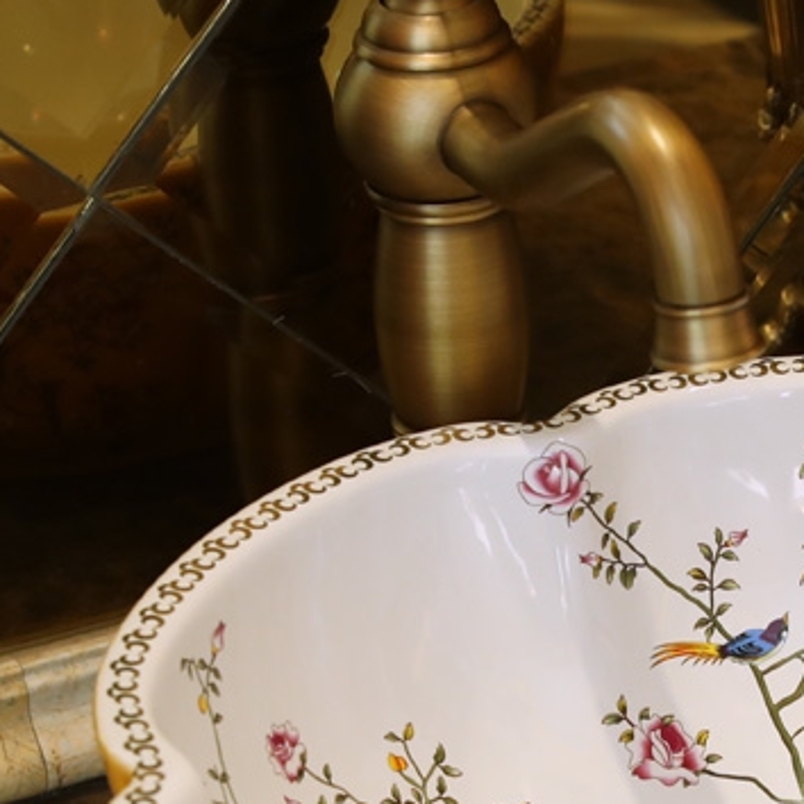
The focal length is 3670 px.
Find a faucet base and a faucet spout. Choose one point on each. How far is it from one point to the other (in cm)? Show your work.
Faucet base: pixel (450, 312), depth ~ 112.5 cm
Faucet spout: pixel (657, 198), depth ~ 102.5 cm
Difference across the image ~ 7.3 cm
Depth difference = 112.5 - 102.5 = 10.0 cm
Straight-line distance = sqrt(difference across the image**2 + depth difference**2) = sqrt(7.3**2 + 10.0**2) = 12.4 cm
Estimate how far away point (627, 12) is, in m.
1.203
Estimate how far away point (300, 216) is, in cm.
117.0
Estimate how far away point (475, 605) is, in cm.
109.5
